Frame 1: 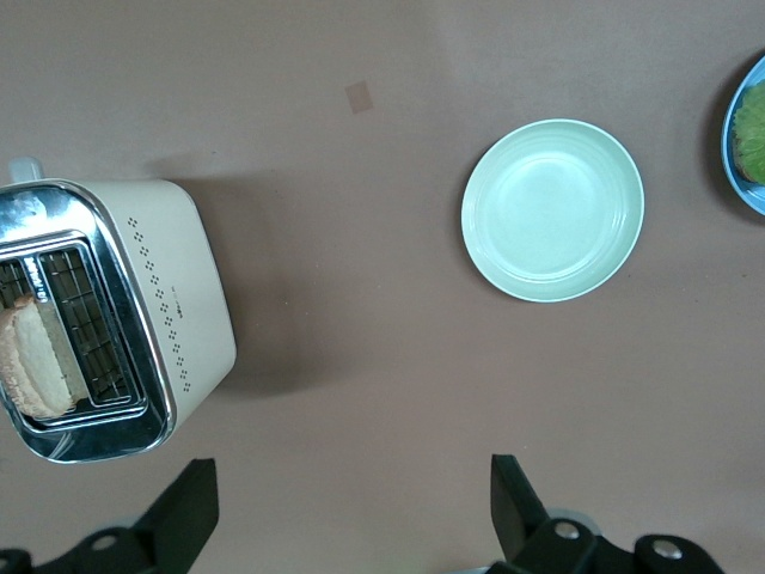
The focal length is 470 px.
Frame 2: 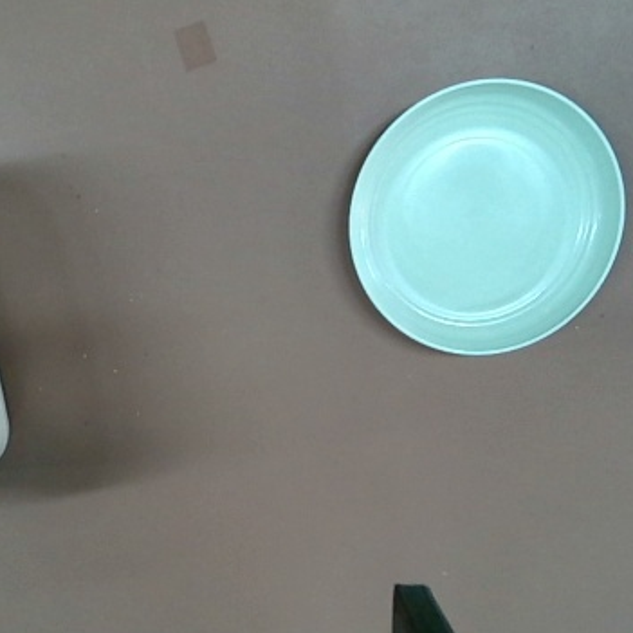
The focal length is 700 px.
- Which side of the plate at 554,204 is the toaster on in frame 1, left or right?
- Left.
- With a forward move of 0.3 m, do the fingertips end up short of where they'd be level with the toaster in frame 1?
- No.
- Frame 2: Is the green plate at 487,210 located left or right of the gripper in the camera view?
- Right.
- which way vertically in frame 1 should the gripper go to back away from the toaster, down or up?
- Down.
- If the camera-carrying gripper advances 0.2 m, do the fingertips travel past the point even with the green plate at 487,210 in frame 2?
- No.
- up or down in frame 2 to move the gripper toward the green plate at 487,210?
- Up.
